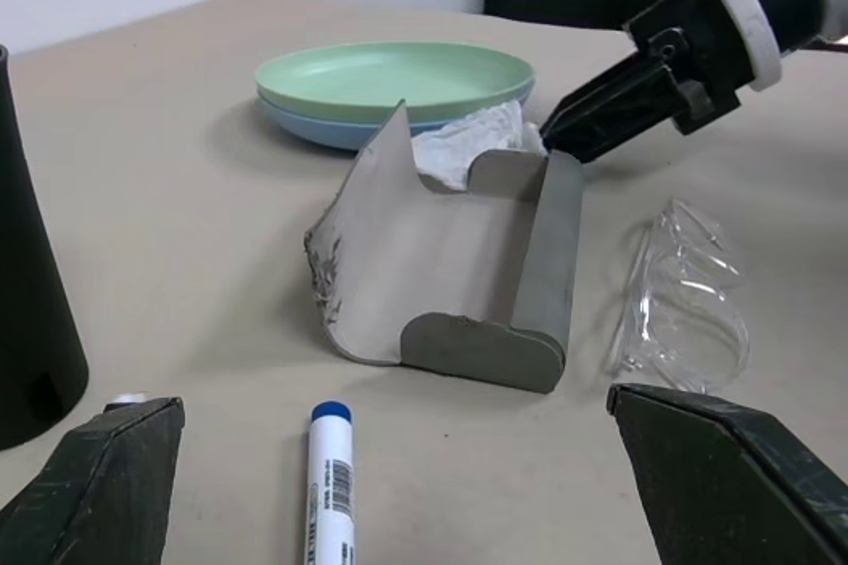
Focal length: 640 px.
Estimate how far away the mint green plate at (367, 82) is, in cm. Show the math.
True size ≈ 17.7 cm
Endpoints: (258, 86), (533, 77)
Apparent size = √((533 - 258)² + (86 - 77)²) = 275 px
Depth = focal length · true size / apparent size = 640 · 17.7 / 275 = 41.2 cm
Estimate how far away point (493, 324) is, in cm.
20.4
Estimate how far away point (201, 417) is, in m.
0.210
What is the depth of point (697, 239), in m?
0.277
